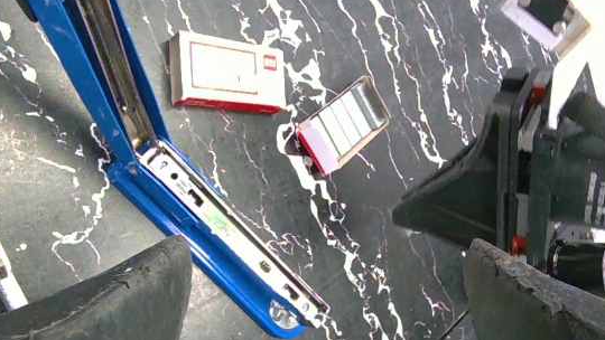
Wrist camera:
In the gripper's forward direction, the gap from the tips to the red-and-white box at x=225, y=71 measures 150 mm.
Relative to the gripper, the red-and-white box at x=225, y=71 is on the left.
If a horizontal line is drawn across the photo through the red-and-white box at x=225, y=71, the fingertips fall below it.
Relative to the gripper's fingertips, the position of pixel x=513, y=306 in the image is lower.
